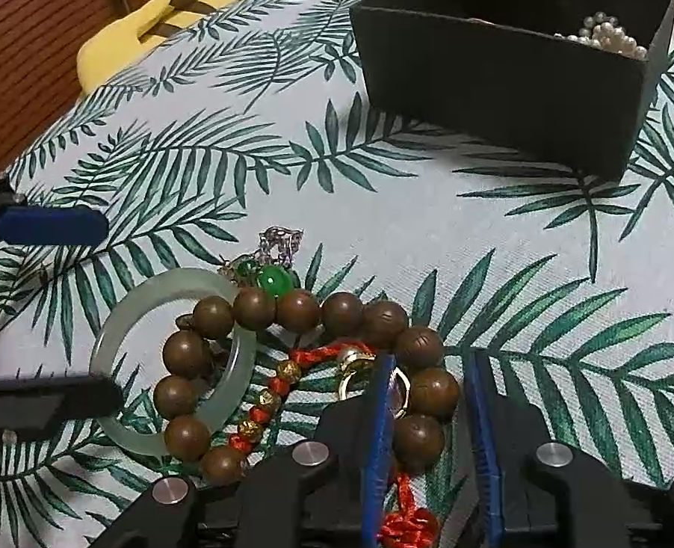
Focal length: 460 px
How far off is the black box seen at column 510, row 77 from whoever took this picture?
Roughly 15.3 cm
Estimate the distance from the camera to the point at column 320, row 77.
Roughly 25.9 cm
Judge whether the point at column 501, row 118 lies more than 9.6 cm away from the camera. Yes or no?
Yes
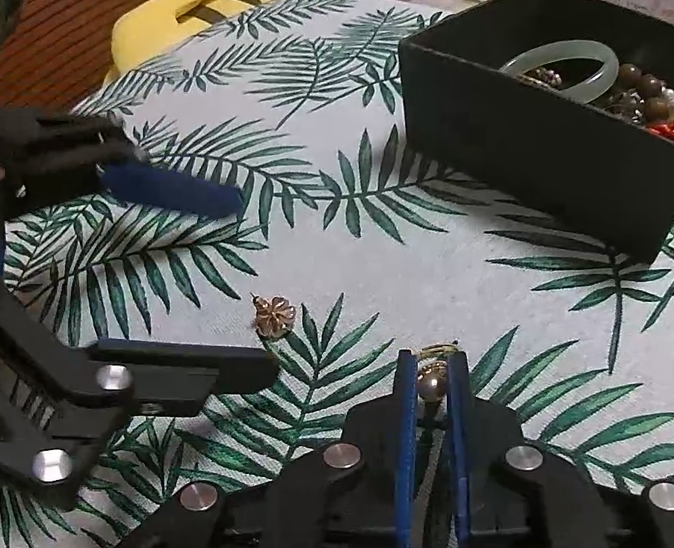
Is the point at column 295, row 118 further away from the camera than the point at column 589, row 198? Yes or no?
Yes
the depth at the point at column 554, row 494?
Roughly 6.5 cm
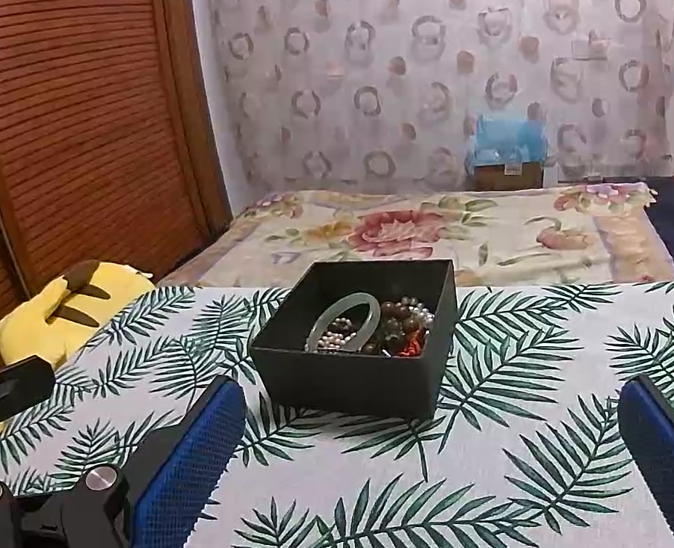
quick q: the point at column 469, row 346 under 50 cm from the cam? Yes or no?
Yes
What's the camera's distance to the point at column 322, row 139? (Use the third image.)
Roughly 227.8 cm
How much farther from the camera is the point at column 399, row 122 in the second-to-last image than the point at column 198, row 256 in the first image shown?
4.5 cm
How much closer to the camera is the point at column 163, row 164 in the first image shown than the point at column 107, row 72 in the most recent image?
82.3 cm
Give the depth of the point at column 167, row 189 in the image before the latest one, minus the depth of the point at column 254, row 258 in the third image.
-108.5 cm
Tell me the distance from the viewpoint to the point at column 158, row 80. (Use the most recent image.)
Roughly 126.8 cm
